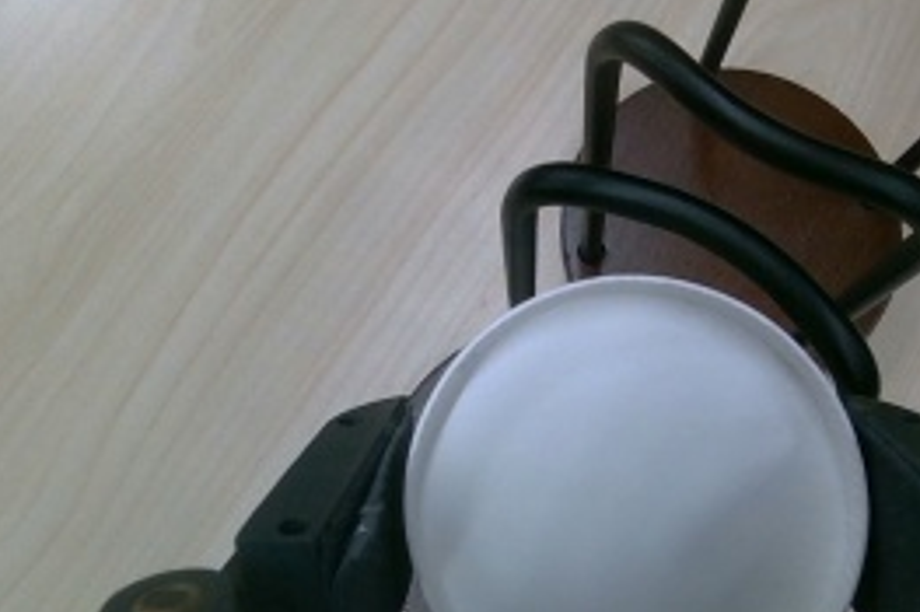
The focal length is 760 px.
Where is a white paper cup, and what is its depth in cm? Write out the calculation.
Position in the image: (638, 494)
Edges: (407, 508), (865, 508)
Size in the image = 865 - 407 = 458 px
True size ≈ 5.1 cm
Depth = focal length × true size / size in the image = 760 × 5.1 / 458 = 8.5 cm
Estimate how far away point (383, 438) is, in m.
0.09
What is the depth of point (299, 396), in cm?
23.5
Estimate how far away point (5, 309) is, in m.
0.24
